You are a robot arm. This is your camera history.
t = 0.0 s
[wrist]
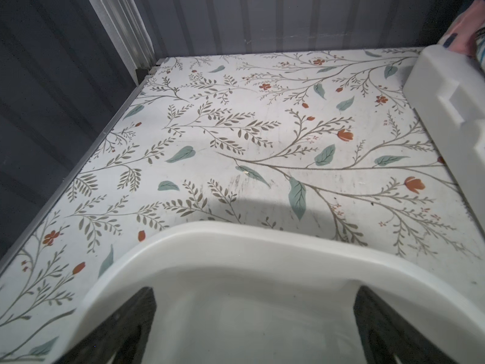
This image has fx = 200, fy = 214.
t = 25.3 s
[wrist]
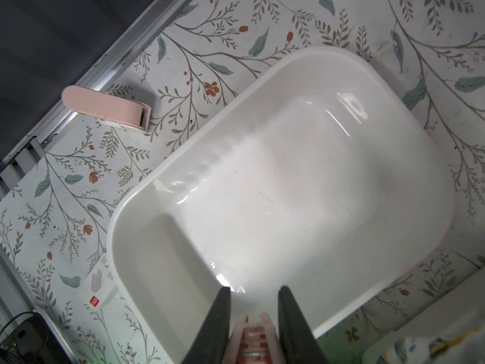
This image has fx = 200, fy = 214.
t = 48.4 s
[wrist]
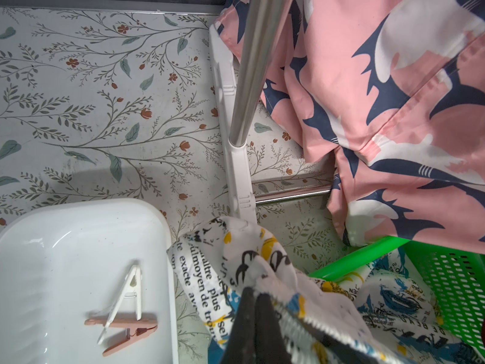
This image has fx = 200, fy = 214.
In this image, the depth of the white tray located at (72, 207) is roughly 22.1 centimeters.
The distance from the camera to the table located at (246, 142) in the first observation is 21.9 centimeters.
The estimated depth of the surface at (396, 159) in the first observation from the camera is 17.9 centimeters.
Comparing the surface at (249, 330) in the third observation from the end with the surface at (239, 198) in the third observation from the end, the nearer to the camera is the surface at (249, 330) in the third observation from the end.
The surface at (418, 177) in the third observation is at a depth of 22.6 centimeters.
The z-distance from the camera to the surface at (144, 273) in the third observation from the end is 10.4 centimeters.
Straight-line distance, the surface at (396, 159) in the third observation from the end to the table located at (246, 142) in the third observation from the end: 14.3 centimeters.
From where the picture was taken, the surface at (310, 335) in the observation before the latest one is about 6.6 centimeters away.
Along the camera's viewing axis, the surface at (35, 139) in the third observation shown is 29.0 centimeters out.
